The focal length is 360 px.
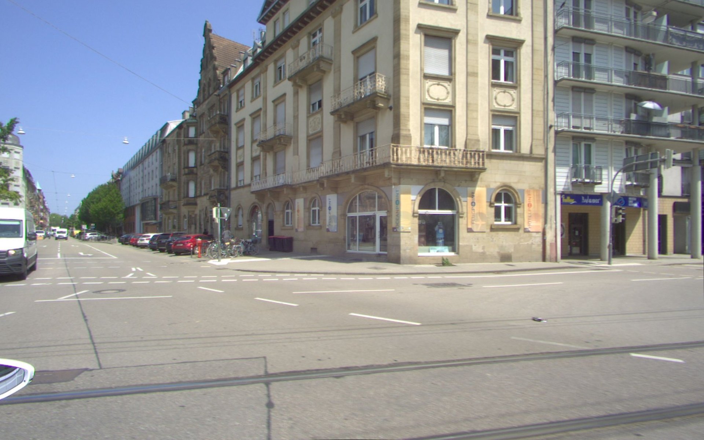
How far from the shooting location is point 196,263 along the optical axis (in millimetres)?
19540

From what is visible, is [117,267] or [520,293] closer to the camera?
[520,293]

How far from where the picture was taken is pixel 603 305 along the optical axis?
25.9 ft

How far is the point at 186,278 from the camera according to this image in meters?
12.7

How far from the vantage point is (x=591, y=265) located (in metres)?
18.8

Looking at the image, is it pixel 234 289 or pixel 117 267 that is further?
pixel 117 267

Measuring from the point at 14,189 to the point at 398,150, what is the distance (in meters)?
76.9

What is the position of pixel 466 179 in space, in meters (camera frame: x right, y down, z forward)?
(5.88, -2.35, 18.53)

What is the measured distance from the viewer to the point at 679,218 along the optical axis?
2865 cm

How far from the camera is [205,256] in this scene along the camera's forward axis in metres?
23.8

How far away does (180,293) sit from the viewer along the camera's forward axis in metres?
9.32

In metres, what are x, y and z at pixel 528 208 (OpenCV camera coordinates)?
(9.54, -0.93, 19.47)

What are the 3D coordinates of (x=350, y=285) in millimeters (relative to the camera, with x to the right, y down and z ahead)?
(-51, 1771, 11304)

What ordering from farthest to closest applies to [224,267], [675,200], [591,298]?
1. [675,200]
2. [224,267]
3. [591,298]

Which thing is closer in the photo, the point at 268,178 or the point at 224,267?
the point at 224,267

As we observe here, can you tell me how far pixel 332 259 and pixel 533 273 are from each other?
9857 millimetres

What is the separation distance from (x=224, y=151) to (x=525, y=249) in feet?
94.7

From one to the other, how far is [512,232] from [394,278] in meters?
9.03

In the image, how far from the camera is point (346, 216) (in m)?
21.4

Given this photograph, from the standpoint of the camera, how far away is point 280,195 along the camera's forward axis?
2749cm

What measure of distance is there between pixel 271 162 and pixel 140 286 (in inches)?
763

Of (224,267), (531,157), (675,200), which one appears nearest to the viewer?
(224,267)

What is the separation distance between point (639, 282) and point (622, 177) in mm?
12288
